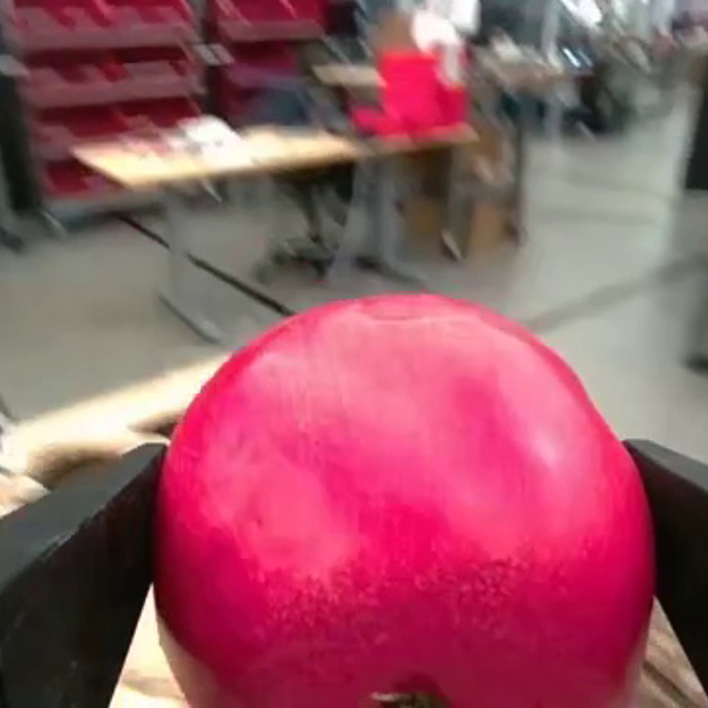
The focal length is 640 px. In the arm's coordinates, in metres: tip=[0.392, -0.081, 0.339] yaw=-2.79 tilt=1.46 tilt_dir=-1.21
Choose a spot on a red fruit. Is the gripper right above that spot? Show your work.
Red fruit: pixel (408, 551)
Spot straight below the gripper: (391, 466)
Offset right in the image: about 0.000 m
Offset up in the image: about -0.033 m
Image right, in the arm's axes = (cos(yaw), sin(yaw)) = (cos(-2.79), sin(-2.79)) = (-0.939, -0.344)
Image up, in the arm's axes = (-sin(yaw), cos(yaw)) = (0.344, -0.939)
Move = offset right * image right + offset up * image up = 0.000 * (-0.939, -0.344) + (-0.033) * (0.344, -0.939) = (-0.011, 0.031) m
Goal = tip + move = (0.392, -0.081) + (-0.011, 0.031) = (0.381, -0.050) m
Distance to move = sqrt((-0.011)^2 + 0.031^2) = 0.033 m
Lined up (within 0.02 m)? 0.033 >= 0.02, so no
